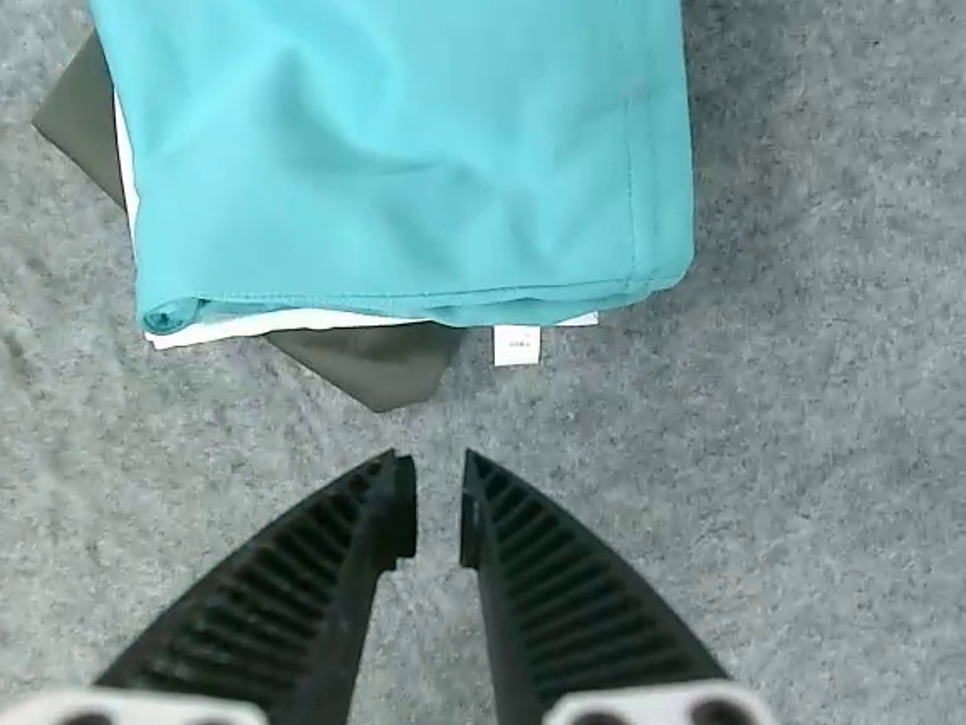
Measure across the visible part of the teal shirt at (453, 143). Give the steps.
Actual span ≈ 15.6 cm
Edge pixels: (133, 150), (688, 139)
Apparent span = √((688 − 133)² + (150 − 139)²) = 555 px
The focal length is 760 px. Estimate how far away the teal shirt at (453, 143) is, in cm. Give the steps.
Depth = focal length × actual span / apparent span = 760 × 15.6 / 555 = 21.4 cm
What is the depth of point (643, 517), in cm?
27.8
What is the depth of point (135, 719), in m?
0.07
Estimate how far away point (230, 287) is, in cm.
19.7
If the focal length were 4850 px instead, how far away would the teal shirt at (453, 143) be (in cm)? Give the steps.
Depth = focal length × actual span / apparent span = 4850 × 15.6 / 555 = 136.3 cm
